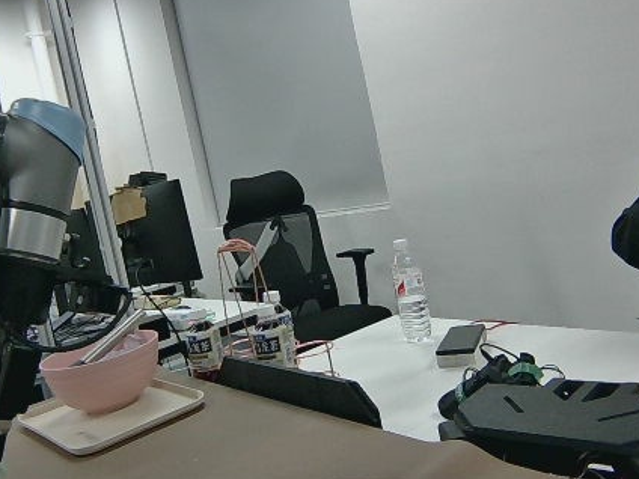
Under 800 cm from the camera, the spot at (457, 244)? yes
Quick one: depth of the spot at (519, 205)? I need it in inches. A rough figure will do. 114
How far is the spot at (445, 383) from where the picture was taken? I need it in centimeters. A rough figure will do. 126
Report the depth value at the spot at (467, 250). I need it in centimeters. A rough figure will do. 314
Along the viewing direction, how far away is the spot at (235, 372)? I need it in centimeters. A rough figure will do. 114
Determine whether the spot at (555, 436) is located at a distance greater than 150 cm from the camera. no
